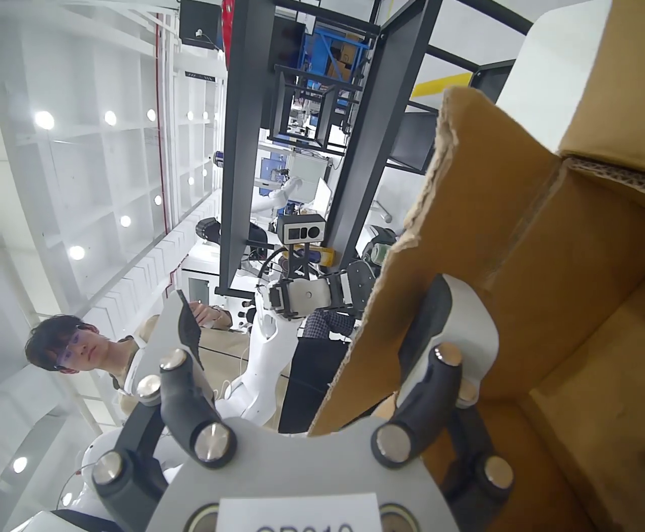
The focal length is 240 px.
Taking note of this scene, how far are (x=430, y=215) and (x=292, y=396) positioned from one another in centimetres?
84.5

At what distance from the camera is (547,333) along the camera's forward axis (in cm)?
19.2

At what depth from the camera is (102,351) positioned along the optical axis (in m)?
0.84

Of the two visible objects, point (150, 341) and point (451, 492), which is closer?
point (451, 492)

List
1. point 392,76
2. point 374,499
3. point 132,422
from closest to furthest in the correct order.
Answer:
point 374,499, point 132,422, point 392,76

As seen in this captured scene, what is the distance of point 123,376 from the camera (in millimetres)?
846

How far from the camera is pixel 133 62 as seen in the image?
361.5 centimetres

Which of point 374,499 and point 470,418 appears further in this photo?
point 470,418

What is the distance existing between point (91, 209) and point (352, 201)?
189.62 inches

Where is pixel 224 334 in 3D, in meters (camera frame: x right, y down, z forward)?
(-0.328, 0.243, 0.884)

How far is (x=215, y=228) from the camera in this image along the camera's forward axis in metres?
1.67

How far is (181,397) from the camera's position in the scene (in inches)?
2.63

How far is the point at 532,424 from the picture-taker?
0.785ft

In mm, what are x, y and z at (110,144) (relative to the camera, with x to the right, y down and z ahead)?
(-3228, -1953, 3628)

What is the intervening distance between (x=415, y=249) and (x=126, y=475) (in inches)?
4.66

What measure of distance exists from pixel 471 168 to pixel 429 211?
0.03 meters

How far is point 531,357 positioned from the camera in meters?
0.21

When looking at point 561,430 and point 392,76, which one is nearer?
point 561,430

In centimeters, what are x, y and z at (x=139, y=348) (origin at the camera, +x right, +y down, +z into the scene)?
(-63.5, 29.3, 87.2)

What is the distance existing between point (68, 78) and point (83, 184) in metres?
1.44

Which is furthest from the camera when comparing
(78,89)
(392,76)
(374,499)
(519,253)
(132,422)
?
(78,89)

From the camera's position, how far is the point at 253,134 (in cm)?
65.4

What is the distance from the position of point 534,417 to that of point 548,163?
0.27 m
